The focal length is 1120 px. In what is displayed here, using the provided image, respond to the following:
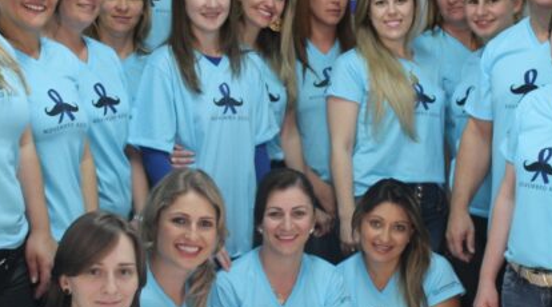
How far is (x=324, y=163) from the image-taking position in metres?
3.38

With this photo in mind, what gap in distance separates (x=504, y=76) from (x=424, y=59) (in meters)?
0.51

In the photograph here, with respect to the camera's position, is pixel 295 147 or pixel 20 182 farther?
pixel 295 147

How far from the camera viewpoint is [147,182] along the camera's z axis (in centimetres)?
316

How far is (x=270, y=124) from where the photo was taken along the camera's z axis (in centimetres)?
325

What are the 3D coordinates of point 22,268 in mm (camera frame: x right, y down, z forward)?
(-571, 260, 2538)

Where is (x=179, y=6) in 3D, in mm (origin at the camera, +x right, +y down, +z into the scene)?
(-272, -415, 3171)

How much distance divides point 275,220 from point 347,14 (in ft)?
2.80

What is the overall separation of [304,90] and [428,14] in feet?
1.76

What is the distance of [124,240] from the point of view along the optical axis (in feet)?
7.75

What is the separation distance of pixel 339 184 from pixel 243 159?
0.30 m

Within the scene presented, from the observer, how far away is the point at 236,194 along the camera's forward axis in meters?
3.12

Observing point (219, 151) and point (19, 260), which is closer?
point (19, 260)

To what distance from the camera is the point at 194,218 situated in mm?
2661

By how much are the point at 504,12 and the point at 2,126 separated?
159 cm

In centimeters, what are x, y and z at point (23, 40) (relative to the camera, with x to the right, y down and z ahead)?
(-60, -27, 270)

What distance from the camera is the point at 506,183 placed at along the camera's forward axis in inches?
106

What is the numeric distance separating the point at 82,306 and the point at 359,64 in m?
1.25

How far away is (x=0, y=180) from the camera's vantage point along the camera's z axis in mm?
2378

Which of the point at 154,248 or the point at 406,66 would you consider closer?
the point at 154,248

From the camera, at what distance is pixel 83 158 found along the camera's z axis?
111 inches
